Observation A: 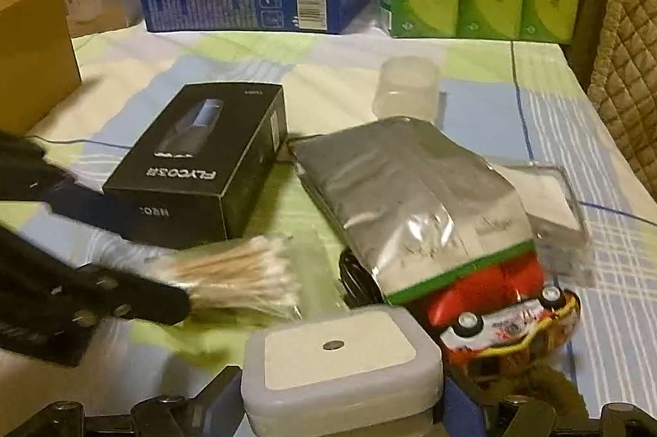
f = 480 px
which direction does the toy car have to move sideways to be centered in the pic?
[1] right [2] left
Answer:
2
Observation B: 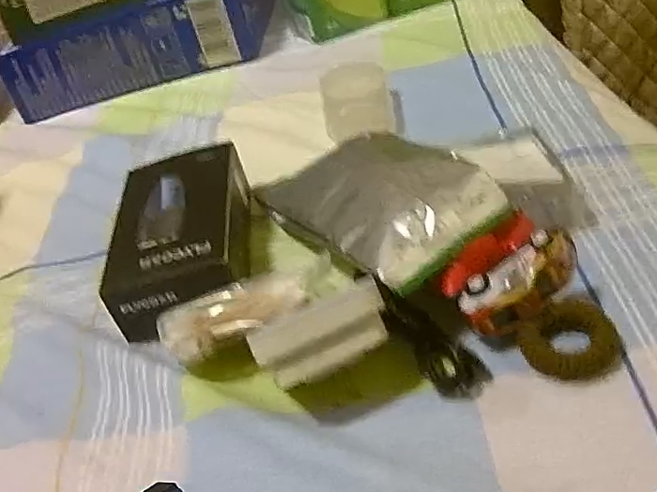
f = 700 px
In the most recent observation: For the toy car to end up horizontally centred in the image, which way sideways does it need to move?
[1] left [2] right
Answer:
1
